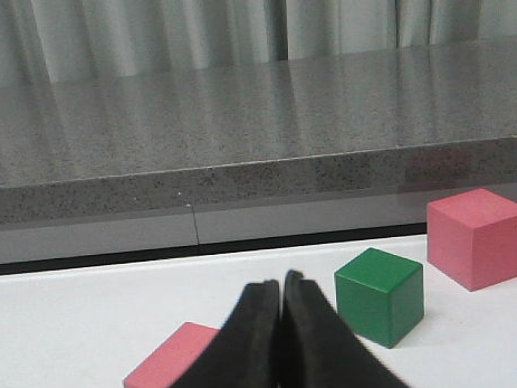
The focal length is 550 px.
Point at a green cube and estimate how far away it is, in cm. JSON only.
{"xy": [380, 284], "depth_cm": 39.8}
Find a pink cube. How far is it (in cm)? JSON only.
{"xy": [478, 228], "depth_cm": 44.1}
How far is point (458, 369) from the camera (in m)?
0.381
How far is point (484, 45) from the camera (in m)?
1.041
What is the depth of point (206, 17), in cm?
111.3
